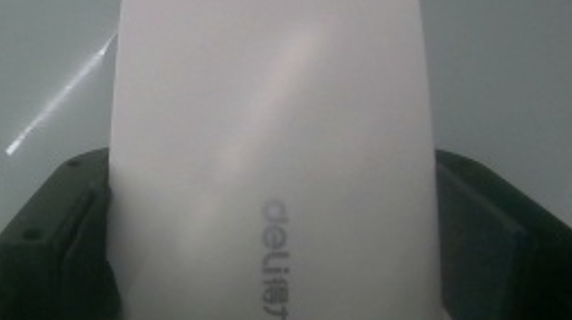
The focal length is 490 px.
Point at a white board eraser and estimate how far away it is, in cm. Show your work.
Location: (273, 243)
Opposite edges: (112, 184), (432, 184)
Span in the image = 432 - 112 = 320 px
Real span ≈ 5.8 cm
Distance = focal length · real span / span in the image = 490 · 5.8 / 320 = 8.9 cm
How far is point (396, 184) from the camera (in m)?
0.09
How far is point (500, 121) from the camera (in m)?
0.16
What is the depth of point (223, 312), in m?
0.08
